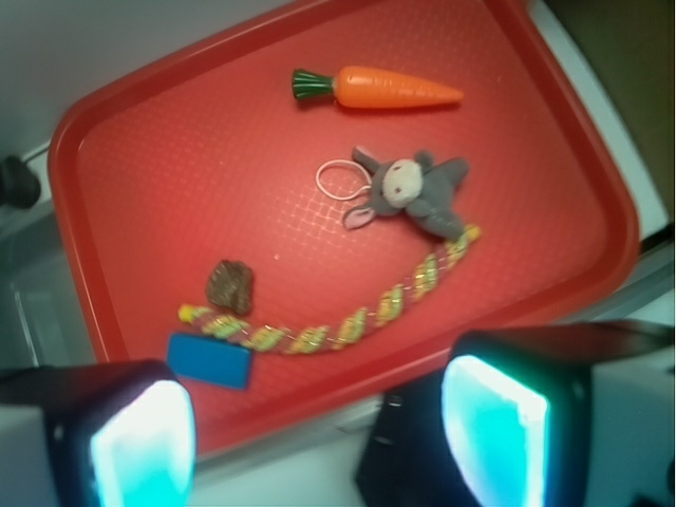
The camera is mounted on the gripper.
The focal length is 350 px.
Along the viewing direction, how far away is the surface at (78, 106), in cm? Reply in plain English.
It's roughly 28.2 centimeters from the lens.
What distance separates the rock at pixel (230, 286) from the surface at (207, 237), in cm? Reply in plain English.
approx 5.5 centimeters
Could you work out the distance between the surface at (530, 319) and the surface at (80, 141), in cm? Reply in plain English.
It comes to 38.5 centimeters.
How far does the rock at pixel (230, 286) lie from the point of view of this shot, in cm? Reply in plain English.
It's about 23.8 centimeters away.
Along the viewing direction, how far away is the surface at (80, 141), in cm? Reply in plain English.
Close to 29.0 centimeters.
Which of the surface at (207, 237) and the surface at (530, 319) is at the front, depth-wise? Reply in plain English.
The surface at (530, 319) is closer.
